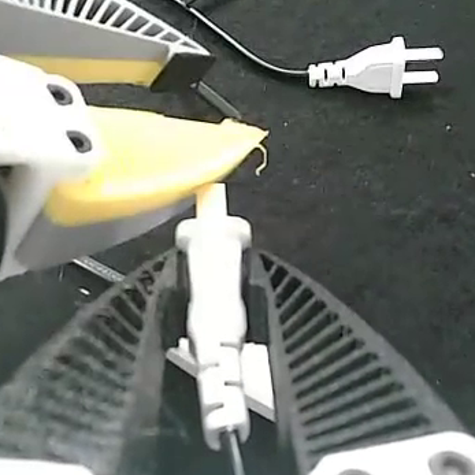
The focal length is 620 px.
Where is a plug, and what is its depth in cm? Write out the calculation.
Pixel: (375, 70)
Opposite edges: (369, 47), (384, 92)
Apparent size = √((384 − 369)² + (92 − 47)²) = 47 px
True size ≈ 2.0 cm
Distance from the camera = focal length × true size / apparent size = 620 × 2.0 / 47 = 26.4 cm
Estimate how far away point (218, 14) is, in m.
0.269
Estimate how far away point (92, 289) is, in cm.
20.8
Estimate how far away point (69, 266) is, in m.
0.211
